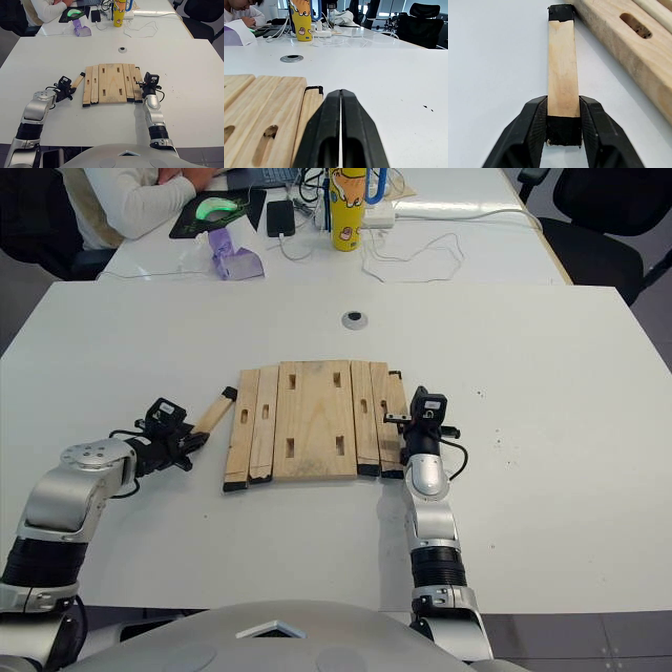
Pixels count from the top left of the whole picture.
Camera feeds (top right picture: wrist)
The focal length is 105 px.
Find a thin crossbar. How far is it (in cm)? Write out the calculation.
Pixel: (561, 62)
Endpoints: (548, 75), (577, 75)
Apparent size = 577 - 548 = 29 px
True size ≈ 2.6 cm
Distance = focal length · true size / apparent size = 105 · 2.6 / 29 = 9.4 cm
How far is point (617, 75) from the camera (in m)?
0.106
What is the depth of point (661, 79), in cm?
6.8
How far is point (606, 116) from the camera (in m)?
0.062
